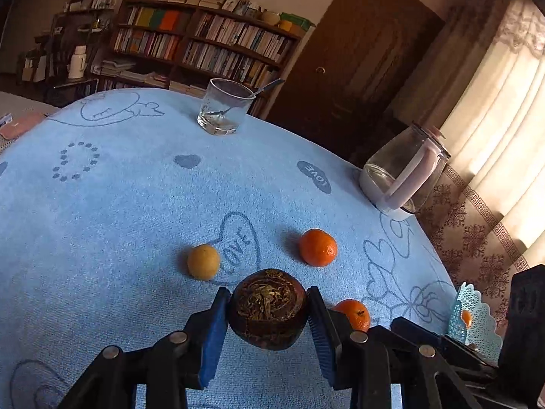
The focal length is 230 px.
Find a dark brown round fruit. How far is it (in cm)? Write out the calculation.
Location: (267, 312)
Opposite edges: (252, 344), (286, 272)
Size in pixels = sqrt((286 - 252)^2 + (344 - 272)^2) = 80 px
True size ≈ 3.9 cm
Distance from the camera = focal length * true size / size in pixels = 230 * 3.9 / 80 = 11.2 cm
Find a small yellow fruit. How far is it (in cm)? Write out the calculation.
Location: (204, 258)
Opposite edges: (203, 244), (203, 280)
Size in pixels = 280 - 244 = 36 px
True size ≈ 2.6 cm
Distance from the camera = focal length * true size / size in pixels = 230 * 2.6 / 36 = 16.6 cm
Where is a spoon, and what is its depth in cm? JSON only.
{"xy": [263, 89], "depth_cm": 29.1}
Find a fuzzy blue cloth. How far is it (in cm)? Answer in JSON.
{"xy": [83, 223], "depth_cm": 14.2}
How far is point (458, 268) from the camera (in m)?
0.692
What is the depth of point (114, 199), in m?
0.170
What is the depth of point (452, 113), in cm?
90.0
